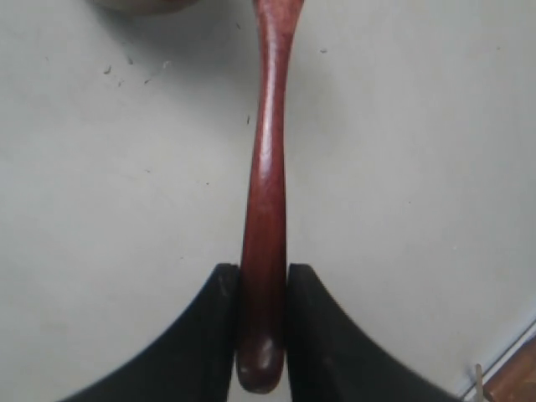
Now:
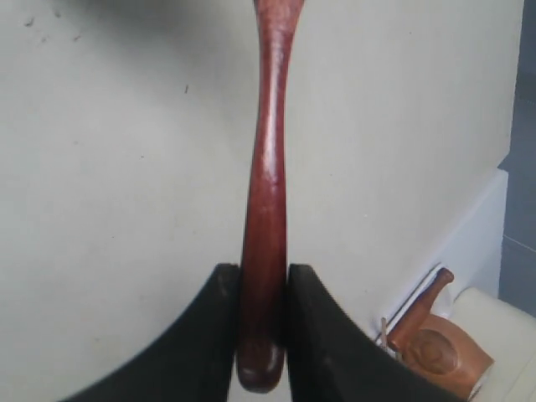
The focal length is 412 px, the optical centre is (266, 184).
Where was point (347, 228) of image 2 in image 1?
[428, 262]
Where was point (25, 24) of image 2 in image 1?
[104, 72]
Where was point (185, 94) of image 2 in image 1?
[246, 125]
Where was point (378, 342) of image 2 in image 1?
[475, 394]
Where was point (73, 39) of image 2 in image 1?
[144, 83]
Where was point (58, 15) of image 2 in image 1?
[131, 63]
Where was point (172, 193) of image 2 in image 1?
[235, 221]
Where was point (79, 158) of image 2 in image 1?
[150, 187]
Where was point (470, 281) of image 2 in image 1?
out of view
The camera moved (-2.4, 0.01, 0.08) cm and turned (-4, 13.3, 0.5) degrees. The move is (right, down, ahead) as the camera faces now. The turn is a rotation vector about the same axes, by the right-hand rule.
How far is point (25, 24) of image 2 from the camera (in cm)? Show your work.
Same point in image 1: (104, 72)
Lens distortion: small
Corrected for the turn = (104, 72) rotated by (4, -13.3, -0.5) degrees = (-27, 25)
Disparity in x = -27 - 25 = -52 px
Pixels from centre = -27 - 266 = -293 px
Depth = (focal length * move right - pixels from centre * move ahead) / disparity = (412 * (-2.4) - (-293) * 0.08) / (-52) = (-988.8 - (-23.44)) / (-52) = -965.36 / (-52) = 18.6 cm
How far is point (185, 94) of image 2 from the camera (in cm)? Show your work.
Same point in image 1: (246, 125)
Lens distortion: small
Corrected for the turn = (246, 125) rotated by (4, -13.3, -0.5) degrees = (146, 93)
Disparity in x = 146 - 185 = -39 px
Pixels from centre = 146 - 266 = -120 px
Depth = (focal length * move right - pixels from centre * move ahead) / disparity = (412 * (-2.4) - (-120) * 0.08) / (-39) = (-988.8 - (-9.6)) / (-39) = -979.2 / (-39) = 25.1 cm
